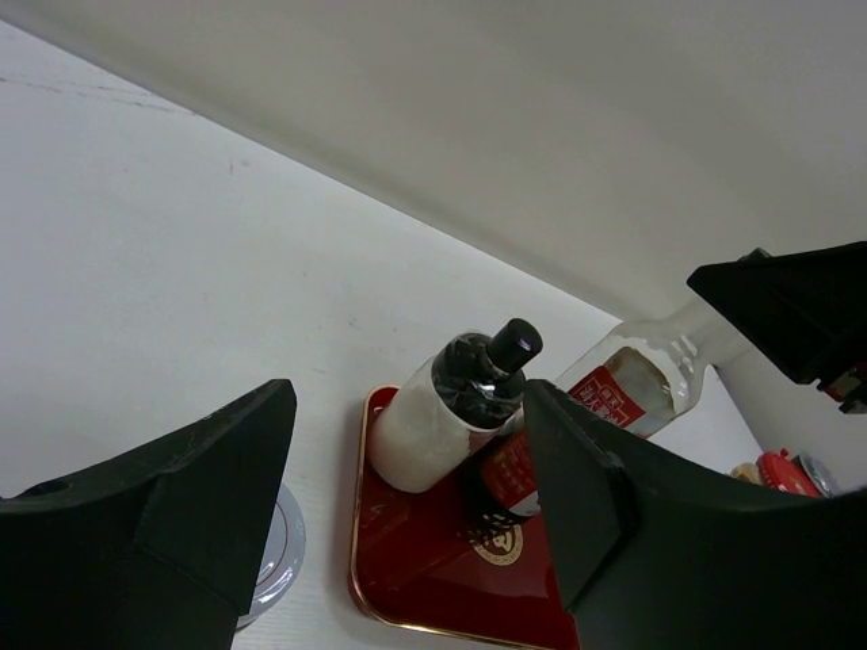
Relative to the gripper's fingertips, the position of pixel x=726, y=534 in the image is lower.
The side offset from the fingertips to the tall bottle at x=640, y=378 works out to 0.126 m to the right.
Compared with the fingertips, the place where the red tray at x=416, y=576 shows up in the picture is lower.
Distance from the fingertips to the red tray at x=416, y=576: 0.226 m.
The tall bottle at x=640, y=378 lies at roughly 0.296 m from the camera.
